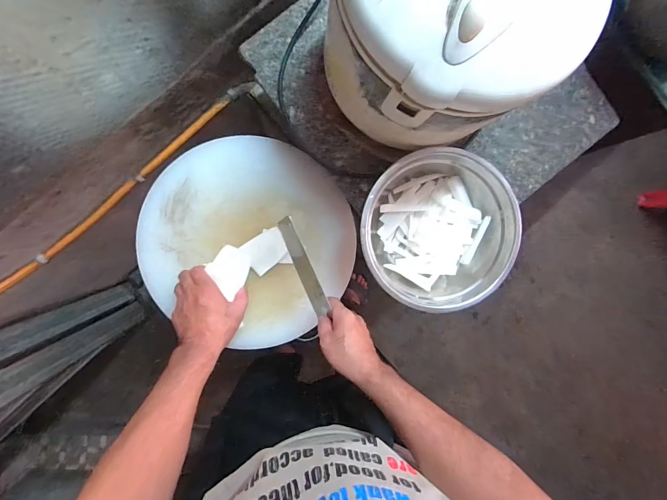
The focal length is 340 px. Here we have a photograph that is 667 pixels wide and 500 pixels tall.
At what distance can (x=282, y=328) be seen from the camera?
1.972ft

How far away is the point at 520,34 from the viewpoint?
30.4cm

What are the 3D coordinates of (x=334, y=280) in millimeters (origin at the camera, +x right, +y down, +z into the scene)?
(3, 58, 635)

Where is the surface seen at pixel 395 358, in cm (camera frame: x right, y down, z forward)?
(24.7, 43.0, 134.9)

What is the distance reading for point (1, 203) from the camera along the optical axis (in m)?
0.456

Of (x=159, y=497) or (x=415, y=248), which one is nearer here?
(x=159, y=497)

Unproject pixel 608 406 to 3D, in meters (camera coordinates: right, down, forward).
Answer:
(1.174, 0.668, 1.447)

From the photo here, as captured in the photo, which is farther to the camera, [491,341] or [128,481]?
[491,341]

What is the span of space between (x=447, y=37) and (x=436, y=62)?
0.020m

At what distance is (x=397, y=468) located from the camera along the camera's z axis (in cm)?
31.9

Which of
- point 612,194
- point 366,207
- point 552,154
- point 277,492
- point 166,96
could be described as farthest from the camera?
point 612,194

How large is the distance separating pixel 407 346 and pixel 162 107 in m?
1.168

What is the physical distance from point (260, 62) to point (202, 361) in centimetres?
44.2

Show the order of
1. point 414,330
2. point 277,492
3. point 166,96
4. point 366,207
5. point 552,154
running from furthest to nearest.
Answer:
point 414,330
point 552,154
point 166,96
point 366,207
point 277,492

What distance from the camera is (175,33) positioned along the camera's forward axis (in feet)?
1.476

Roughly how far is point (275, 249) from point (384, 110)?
303 mm

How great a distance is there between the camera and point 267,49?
519 millimetres

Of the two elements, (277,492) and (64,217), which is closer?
(277,492)

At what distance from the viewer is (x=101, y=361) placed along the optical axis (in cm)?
138.3

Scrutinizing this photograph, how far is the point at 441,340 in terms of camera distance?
138.4 cm

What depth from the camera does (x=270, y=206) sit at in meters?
0.606

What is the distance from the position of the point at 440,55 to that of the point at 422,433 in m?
0.386

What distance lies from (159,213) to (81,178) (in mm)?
126
